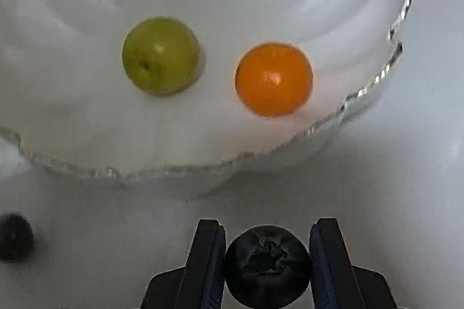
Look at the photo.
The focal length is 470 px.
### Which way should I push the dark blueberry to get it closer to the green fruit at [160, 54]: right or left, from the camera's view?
left

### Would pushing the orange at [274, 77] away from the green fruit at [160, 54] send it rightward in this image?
yes

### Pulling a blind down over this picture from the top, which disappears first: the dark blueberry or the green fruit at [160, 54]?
the green fruit

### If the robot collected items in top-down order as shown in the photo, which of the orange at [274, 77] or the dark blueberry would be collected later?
the dark blueberry

